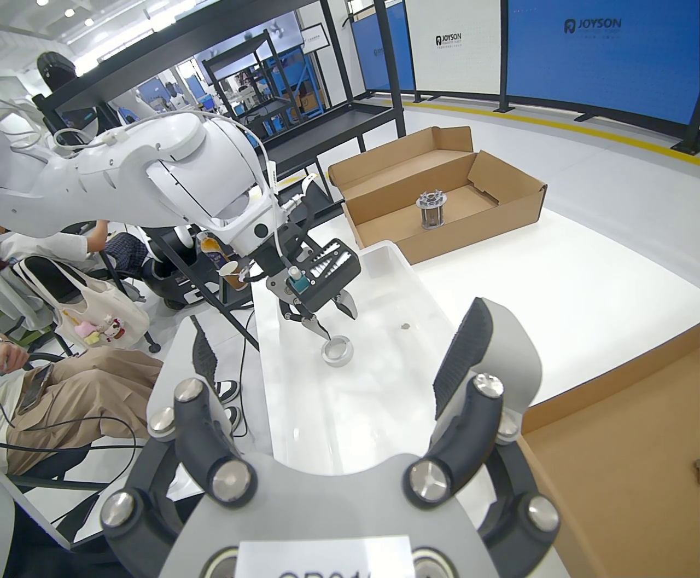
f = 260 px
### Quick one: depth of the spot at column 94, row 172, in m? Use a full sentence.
Relative to the camera, the spot at column 94, row 172 sits at a depth of 0.262 meters.

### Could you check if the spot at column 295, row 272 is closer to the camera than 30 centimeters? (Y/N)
Y

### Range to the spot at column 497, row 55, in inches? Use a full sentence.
From where the picture was taken, the spot at column 497, row 55 is about 79.3 inches away.

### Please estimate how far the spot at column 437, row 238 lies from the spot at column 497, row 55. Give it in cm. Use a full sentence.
The segment joining the spot at column 437, row 238 and the spot at column 497, row 55 has a length of 265.3 centimeters.

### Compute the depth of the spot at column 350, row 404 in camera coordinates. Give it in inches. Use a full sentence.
In this image, the depth of the spot at column 350, row 404 is roughly 13.4 inches.

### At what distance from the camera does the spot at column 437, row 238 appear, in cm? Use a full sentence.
The distance from the camera to the spot at column 437, row 238 is 45.5 centimeters.

